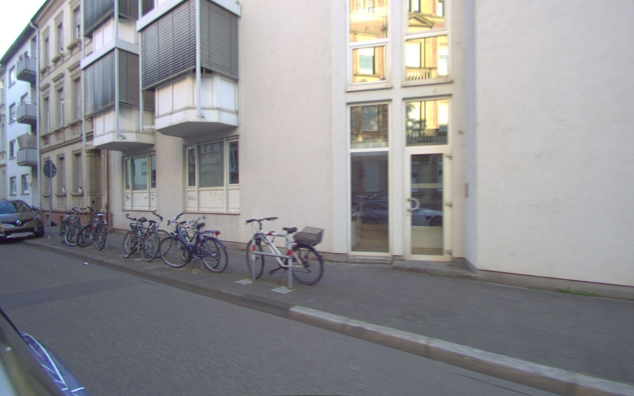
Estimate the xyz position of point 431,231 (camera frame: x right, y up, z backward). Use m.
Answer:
(2.85, -0.81, -7.88)

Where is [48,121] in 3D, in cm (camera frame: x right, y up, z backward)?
(-1599, 442, -1993)

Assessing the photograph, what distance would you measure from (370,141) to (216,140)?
482 centimetres

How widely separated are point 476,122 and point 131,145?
11.2 meters

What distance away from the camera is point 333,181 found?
7078mm

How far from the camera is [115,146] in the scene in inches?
472

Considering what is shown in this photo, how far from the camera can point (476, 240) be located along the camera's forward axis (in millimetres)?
5527

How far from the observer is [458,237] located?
6458 millimetres

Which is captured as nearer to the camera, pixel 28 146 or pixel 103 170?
pixel 103 170

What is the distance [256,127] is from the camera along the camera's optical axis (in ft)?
28.2

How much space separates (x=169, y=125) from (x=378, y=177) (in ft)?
22.9

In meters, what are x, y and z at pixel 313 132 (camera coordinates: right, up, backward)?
(0.03, 1.41, -7.39)

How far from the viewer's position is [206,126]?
9.05m

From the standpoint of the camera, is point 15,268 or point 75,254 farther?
point 75,254

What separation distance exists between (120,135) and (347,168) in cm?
824

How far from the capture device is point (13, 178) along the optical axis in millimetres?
25088

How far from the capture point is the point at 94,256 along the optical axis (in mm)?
8648

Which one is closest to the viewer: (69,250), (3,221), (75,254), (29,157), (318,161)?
(318,161)

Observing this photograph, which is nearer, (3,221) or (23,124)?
(3,221)

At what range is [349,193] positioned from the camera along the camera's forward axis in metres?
7.07

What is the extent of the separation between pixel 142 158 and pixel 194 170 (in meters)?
2.45

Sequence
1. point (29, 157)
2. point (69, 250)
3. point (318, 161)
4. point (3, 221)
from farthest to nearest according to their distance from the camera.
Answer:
1. point (29, 157)
2. point (3, 221)
3. point (69, 250)
4. point (318, 161)

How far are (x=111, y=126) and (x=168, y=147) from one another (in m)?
2.14
